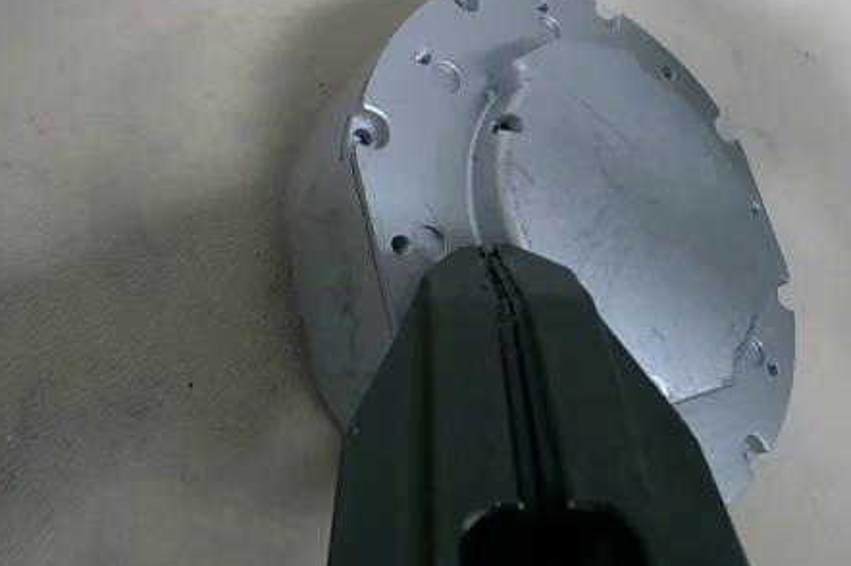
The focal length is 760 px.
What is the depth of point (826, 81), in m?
0.253
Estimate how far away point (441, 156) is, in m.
0.111
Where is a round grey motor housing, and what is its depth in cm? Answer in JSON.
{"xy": [520, 118], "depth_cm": 11.6}
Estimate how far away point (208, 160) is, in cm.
12.5
